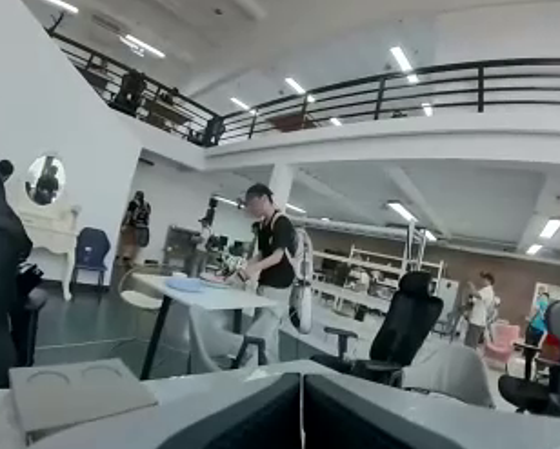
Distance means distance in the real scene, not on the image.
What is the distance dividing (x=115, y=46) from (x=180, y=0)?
2.226 m

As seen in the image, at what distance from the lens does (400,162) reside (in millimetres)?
2992

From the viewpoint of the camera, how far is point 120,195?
3.414 meters

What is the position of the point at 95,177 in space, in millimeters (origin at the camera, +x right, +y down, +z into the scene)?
(-2324, -613, 3137)

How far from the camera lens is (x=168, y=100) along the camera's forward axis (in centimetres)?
548.7

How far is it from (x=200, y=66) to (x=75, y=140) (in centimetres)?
561.1

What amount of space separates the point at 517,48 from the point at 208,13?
635.8 cm

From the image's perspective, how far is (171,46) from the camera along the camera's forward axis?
6.704 metres

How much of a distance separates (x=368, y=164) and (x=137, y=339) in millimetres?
3191

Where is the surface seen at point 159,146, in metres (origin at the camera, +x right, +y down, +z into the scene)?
(-2.350, -1.528, 5.083)

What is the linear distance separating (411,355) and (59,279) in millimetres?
3659

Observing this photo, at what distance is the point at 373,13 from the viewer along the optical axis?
3915 millimetres

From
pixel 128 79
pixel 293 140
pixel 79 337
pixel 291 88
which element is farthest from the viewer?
pixel 291 88

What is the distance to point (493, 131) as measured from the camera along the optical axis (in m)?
2.199

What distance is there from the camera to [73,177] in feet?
9.579

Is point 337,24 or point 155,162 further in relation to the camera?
point 155,162

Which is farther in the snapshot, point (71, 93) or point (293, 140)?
point (293, 140)

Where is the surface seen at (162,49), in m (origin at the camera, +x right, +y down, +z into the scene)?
(-3.225, -4.755, 6.598)

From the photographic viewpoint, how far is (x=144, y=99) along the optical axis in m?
5.033

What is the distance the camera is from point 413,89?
127.43 inches

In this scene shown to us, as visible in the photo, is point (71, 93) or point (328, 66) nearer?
point (71, 93)

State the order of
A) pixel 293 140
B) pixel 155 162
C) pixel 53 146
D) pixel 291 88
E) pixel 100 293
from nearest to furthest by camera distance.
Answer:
pixel 53 146 → pixel 100 293 → pixel 293 140 → pixel 155 162 → pixel 291 88

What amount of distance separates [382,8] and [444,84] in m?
2.146
